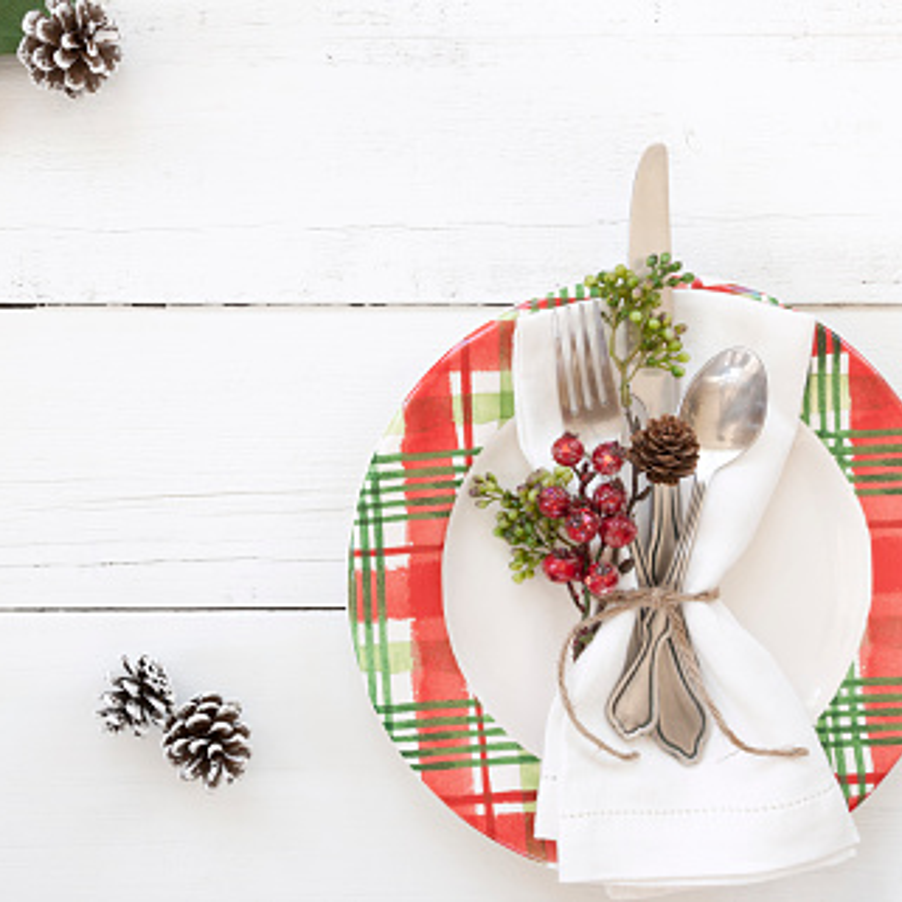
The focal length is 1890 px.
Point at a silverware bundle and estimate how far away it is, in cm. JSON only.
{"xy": [661, 529], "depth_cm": 79.7}
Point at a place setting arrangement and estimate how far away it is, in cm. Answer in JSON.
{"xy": [653, 580], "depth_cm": 79.9}
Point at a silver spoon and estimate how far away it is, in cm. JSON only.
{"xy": [653, 639], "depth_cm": 80.0}
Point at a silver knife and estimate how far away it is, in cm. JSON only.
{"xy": [658, 543], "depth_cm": 79.7}
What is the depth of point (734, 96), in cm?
85.6
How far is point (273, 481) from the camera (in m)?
0.854
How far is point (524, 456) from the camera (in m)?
0.817
